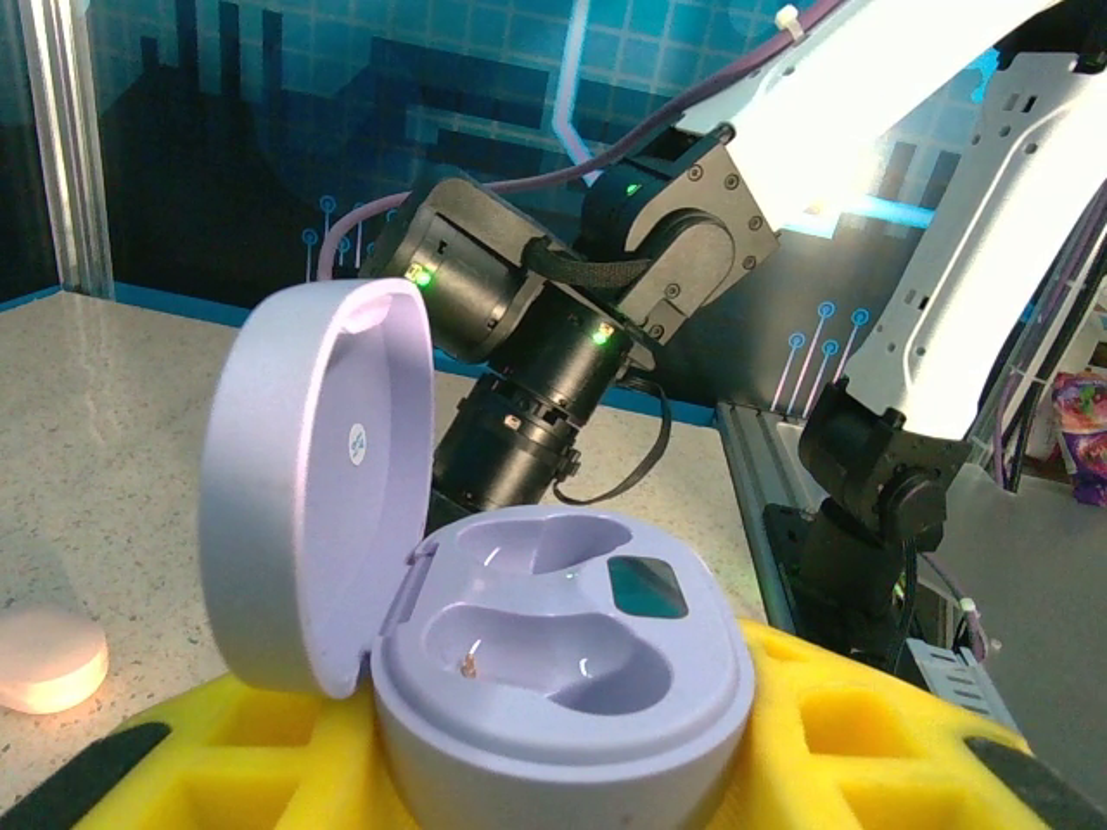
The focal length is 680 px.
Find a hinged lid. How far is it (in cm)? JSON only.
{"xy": [305, 424], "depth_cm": 6.1}
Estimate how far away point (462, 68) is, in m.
0.644
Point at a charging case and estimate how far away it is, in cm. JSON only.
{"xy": [550, 656], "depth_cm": 7.6}
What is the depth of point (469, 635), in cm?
7.7
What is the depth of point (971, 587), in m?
0.520
